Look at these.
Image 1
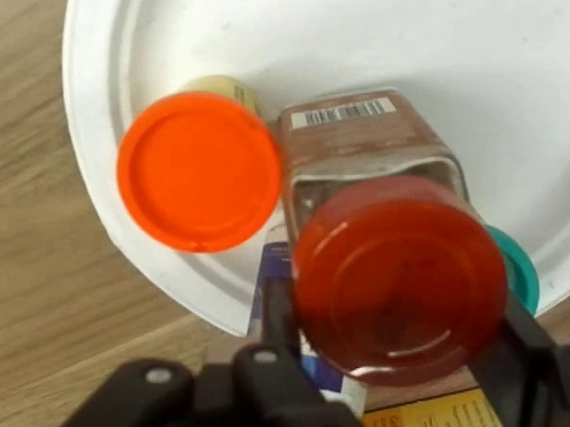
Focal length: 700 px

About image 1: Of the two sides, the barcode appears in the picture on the right.
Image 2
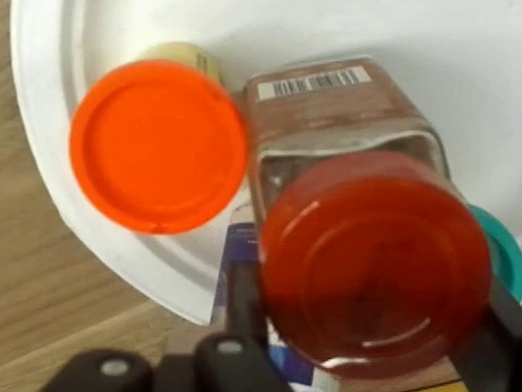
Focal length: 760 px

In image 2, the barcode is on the right.
